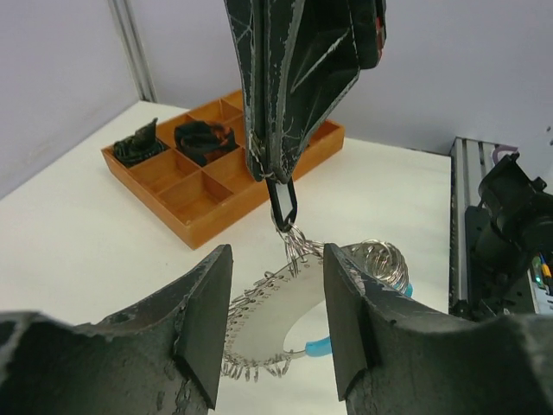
distant one of point (530,250), point (15,74):
point (15,74)
point (478,270) observed depth:
43.2 cm
distance from camera to point (41,376):
3.5 cm
point (416,74) vs point (251,41) closest:
point (251,41)
